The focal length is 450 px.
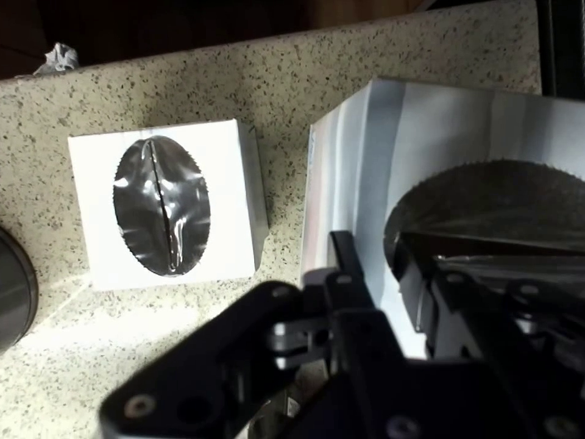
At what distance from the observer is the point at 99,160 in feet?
0.971

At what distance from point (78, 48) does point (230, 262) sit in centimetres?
115.1

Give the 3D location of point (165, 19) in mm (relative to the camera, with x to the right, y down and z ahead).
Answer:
(-339, -535, 1198)

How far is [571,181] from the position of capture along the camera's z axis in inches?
6.56

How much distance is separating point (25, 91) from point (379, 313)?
1.418 feet

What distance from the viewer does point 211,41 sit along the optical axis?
47.74 inches

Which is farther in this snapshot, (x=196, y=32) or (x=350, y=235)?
(x=196, y=32)

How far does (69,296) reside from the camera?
1.472ft

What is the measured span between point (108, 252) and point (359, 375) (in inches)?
10.34

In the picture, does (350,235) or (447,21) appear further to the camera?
(447,21)

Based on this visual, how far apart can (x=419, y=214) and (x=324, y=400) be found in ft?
0.336

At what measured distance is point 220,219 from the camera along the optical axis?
0.304m

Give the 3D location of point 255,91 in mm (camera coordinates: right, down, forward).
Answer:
(-35, -118, 412)

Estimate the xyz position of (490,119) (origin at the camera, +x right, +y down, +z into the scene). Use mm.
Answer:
(74, -37, 167)

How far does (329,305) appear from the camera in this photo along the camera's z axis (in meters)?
0.115

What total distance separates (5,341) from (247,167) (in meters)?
0.296

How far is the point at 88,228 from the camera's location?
30.3 cm

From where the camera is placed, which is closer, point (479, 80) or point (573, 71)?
point (573, 71)

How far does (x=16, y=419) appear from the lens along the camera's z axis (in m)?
0.473

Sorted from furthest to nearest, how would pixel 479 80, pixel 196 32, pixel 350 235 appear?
pixel 196 32 > pixel 479 80 > pixel 350 235

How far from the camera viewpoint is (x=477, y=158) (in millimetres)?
168

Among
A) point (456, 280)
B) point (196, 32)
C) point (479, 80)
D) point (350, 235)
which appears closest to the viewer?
point (456, 280)

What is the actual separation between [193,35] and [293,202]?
95.1 cm
